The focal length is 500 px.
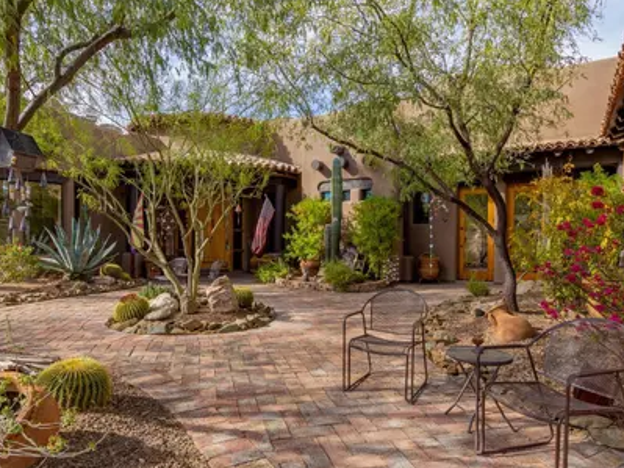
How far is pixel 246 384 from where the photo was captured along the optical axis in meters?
4.38

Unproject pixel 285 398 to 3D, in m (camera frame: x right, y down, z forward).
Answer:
(-0.21, 1.32, 4.00)

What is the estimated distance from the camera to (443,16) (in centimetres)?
621

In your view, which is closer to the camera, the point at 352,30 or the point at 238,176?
the point at 352,30

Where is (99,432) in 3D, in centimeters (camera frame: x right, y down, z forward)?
(-138, 129, 323)

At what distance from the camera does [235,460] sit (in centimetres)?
290

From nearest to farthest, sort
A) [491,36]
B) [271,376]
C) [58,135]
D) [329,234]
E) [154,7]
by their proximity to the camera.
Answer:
[154,7] → [271,376] → [491,36] → [58,135] → [329,234]

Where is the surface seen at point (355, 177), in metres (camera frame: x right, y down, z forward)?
(1.12, -1.43, 12.84)

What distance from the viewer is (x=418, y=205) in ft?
42.0

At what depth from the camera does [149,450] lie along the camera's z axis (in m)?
3.05

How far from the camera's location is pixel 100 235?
13657 mm

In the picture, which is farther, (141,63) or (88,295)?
(88,295)

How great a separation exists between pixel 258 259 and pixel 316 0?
10.3 metres

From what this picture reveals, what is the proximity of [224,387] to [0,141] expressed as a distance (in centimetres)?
254

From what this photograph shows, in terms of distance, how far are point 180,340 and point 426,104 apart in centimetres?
429

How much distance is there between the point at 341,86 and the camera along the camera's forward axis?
6.49 m

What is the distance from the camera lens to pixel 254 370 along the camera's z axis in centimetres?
483

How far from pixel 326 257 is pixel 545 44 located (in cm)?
700

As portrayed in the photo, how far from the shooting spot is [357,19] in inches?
250

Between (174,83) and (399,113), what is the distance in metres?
3.35

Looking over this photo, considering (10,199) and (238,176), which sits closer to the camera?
(10,199)

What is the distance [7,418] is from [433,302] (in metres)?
7.30

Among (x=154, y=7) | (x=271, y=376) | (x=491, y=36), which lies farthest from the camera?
(x=491, y=36)
